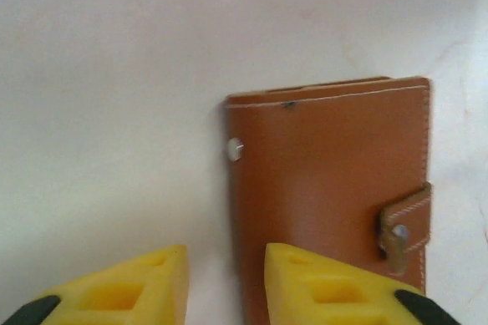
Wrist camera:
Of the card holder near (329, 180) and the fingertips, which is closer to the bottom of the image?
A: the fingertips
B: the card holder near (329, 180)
A

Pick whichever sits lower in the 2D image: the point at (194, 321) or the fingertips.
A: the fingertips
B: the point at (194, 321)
B

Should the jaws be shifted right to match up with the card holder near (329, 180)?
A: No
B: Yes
B

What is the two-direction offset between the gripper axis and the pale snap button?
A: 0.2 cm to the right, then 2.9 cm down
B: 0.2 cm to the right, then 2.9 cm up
B

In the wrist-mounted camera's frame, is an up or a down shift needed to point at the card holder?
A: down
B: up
B

